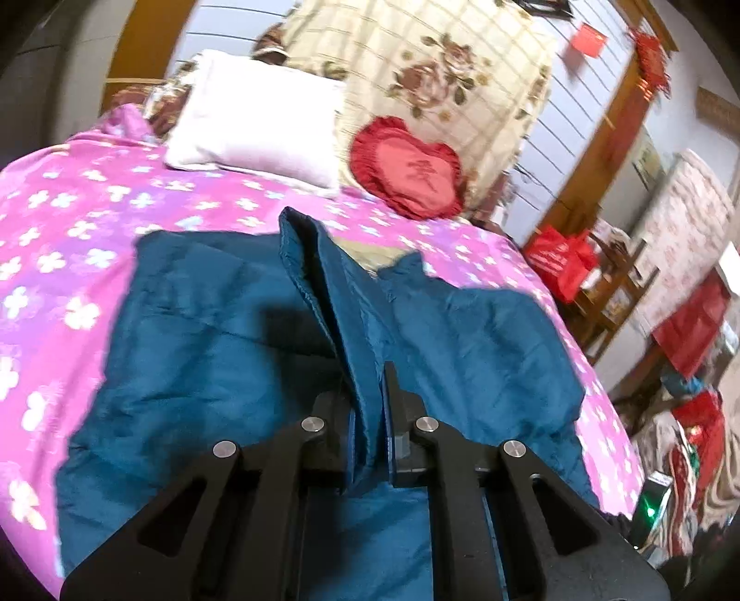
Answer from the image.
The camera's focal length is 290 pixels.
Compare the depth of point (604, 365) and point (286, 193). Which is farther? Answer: Point (604, 365).
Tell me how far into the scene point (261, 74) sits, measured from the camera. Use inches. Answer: 19.8 inches.
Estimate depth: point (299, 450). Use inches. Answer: 2.5 inches.
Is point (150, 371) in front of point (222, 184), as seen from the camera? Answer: Yes.
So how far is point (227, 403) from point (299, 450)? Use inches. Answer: 4.7 inches.
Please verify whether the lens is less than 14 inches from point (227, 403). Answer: Yes.
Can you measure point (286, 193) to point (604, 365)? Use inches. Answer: 74.2 inches.
